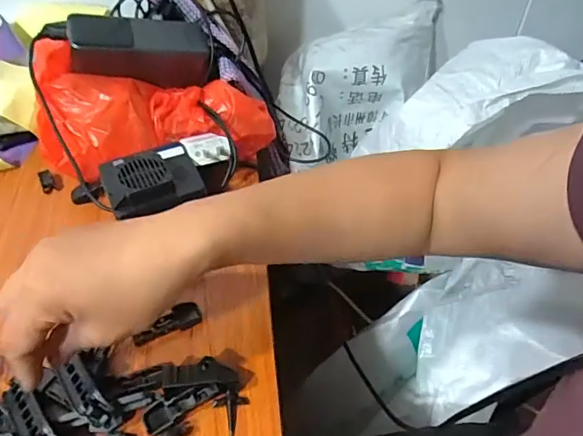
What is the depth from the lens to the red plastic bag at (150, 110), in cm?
45.6
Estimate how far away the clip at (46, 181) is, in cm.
45.4
